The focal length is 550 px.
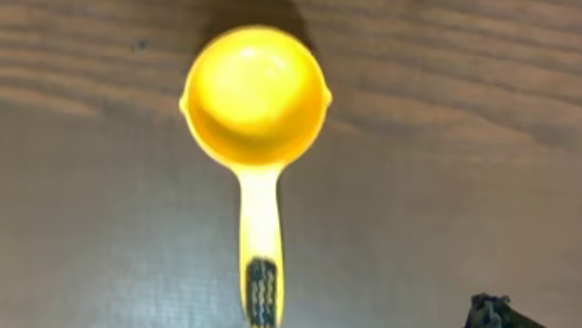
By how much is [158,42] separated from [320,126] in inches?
3.69

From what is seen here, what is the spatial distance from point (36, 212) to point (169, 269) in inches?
3.02

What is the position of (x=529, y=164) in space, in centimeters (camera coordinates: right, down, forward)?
(11.9, 0.0, 29.8)

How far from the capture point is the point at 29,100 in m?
0.268

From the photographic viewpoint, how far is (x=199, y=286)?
0.285m

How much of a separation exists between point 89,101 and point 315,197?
12.7 centimetres

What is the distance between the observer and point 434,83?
289 millimetres

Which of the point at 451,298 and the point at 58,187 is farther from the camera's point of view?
the point at 451,298

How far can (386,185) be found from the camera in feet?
0.955

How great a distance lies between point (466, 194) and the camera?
29.6 cm

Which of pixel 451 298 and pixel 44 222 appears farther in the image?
pixel 451 298

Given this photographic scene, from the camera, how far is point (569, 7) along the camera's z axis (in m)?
0.294

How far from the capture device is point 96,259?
0.913ft

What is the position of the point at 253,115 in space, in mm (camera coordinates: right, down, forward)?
(-20, -25, 275)

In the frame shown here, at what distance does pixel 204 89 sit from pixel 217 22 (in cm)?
3.9

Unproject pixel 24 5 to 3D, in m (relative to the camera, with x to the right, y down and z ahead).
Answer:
(-0.139, -0.082, 0.264)

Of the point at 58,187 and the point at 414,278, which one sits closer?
the point at 58,187

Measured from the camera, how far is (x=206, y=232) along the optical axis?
283 millimetres

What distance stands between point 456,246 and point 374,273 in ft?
0.145

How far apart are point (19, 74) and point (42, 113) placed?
24mm

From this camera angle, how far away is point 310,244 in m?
0.290
